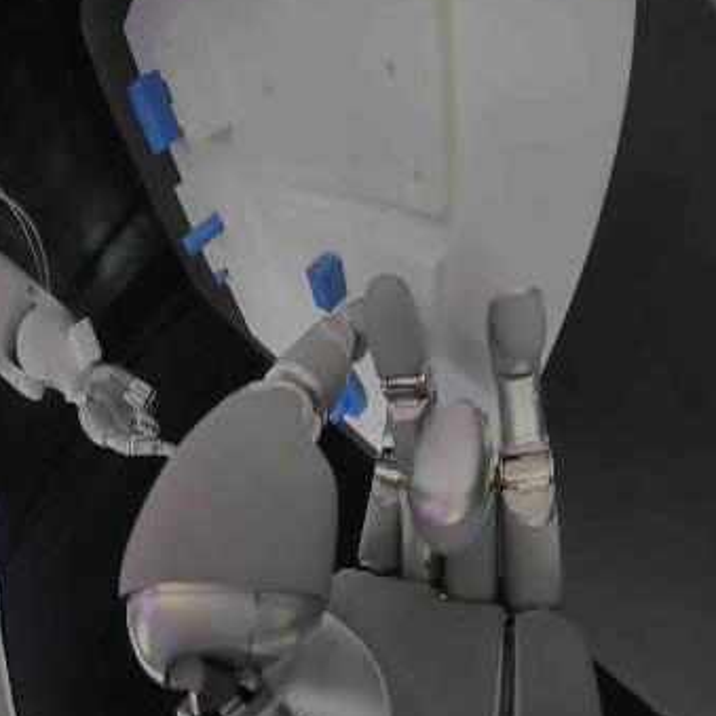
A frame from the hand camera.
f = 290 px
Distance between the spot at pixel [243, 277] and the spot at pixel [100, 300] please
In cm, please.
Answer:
97.1cm
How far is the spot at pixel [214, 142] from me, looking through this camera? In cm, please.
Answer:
18.4cm
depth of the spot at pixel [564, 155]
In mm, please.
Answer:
63mm
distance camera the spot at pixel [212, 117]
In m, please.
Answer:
0.153m
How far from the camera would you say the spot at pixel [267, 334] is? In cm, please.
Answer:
35.7cm
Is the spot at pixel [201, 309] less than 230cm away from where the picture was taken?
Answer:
Yes
